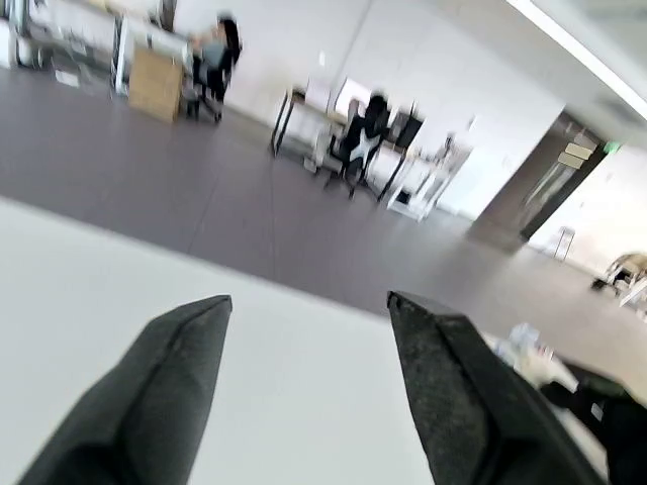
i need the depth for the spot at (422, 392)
0.076 m.

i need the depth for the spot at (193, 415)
0.074 m.

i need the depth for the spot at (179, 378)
0.067 m.

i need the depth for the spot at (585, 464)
0.048 m.

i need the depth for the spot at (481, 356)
0.064 m.

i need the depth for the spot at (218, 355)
0.091 m.

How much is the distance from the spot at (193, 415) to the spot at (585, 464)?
0.077 m.

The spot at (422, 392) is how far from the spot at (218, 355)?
0.057 m.

